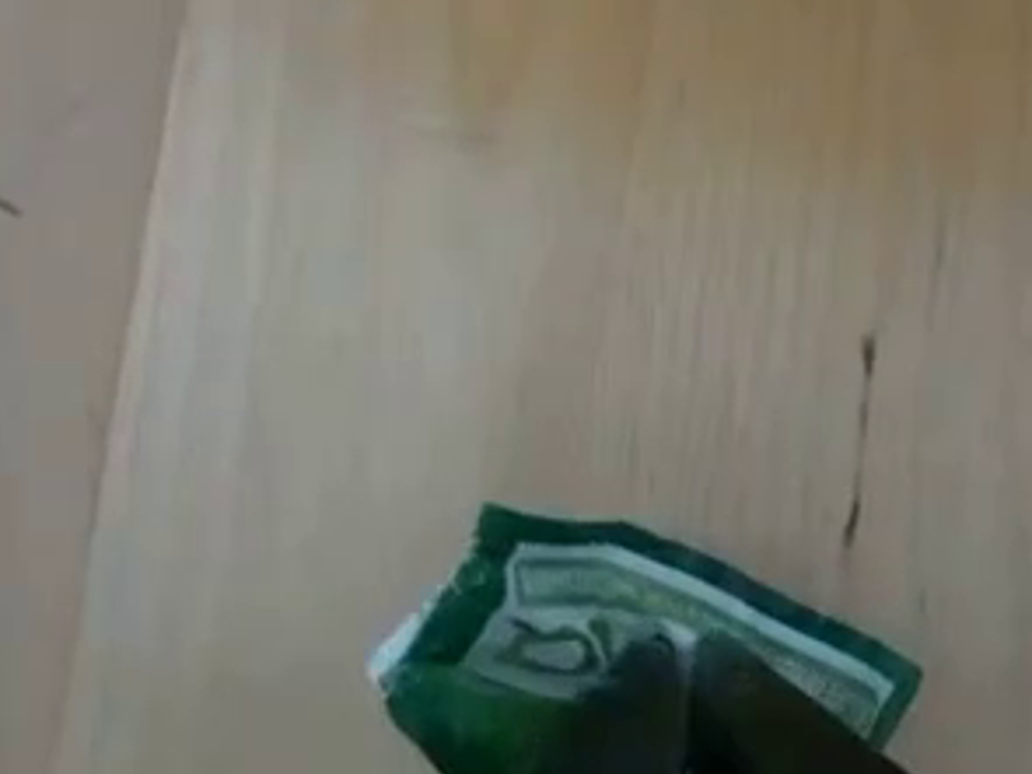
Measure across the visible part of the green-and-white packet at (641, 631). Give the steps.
True size ≈ 4.0 cm
Edges: (372, 674), (803, 606)
Size in the image = √((803 − 372)² + (674 − 606)²) = 436 px
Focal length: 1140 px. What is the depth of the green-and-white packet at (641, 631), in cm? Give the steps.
Distance = focal length × true size / size in the image = 1140 × 4.0 / 436 = 10.5 cm
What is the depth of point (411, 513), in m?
0.104
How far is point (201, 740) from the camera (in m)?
0.105
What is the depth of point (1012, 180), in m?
0.102
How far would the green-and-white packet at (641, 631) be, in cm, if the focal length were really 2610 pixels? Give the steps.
Distance = focal length × true size / size in the image = 2610 × 4.0 / 436 = 23.9 cm
